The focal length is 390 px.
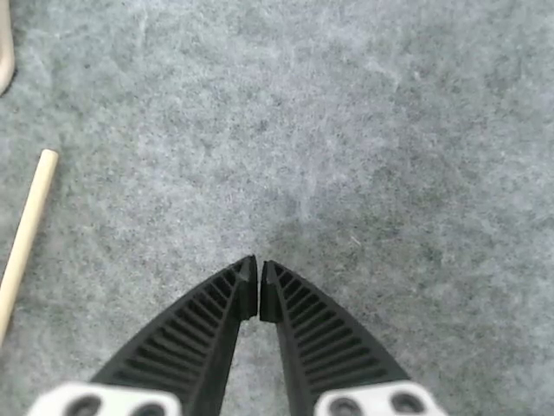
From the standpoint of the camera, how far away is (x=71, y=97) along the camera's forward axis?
0.164 meters

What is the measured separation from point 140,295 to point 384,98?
12.0 centimetres

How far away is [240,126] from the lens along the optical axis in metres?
0.156

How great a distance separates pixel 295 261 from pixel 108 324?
75 mm

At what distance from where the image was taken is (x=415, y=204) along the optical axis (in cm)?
14.4

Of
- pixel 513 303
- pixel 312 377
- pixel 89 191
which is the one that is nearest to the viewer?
pixel 312 377

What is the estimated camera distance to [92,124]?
0.530 ft

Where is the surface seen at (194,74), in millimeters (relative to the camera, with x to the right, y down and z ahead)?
(-38, -55, 161)

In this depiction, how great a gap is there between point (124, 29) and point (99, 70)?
0.021 meters

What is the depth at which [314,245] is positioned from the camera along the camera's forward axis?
0.476ft

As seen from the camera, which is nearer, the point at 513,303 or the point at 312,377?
the point at 312,377

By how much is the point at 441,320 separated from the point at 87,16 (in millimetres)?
189

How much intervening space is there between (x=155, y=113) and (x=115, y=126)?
0.057 ft

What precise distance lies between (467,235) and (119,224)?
132 millimetres

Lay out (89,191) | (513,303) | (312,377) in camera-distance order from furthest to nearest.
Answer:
(89,191) → (513,303) → (312,377)

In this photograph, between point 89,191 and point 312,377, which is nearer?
point 312,377

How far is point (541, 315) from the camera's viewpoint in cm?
13.5

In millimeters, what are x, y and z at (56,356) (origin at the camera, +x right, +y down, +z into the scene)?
(-86, 56, 147)

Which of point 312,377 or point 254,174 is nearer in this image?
point 312,377

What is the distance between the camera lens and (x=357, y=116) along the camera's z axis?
15.1 centimetres

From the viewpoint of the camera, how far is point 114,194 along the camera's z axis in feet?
0.513

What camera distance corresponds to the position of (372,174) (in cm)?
14.7

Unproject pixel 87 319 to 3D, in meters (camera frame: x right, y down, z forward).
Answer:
(-0.075, 0.042, 0.149)
